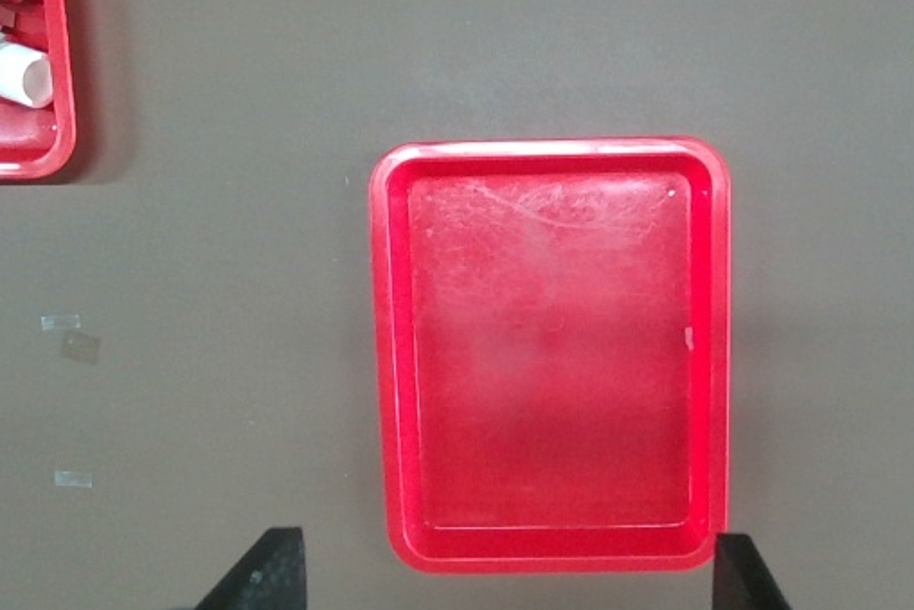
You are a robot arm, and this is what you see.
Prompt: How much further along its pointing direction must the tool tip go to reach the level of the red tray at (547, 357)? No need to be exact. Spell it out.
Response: Three hundred eighty-eight millimetres

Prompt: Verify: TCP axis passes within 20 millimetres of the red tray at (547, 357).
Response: Nope

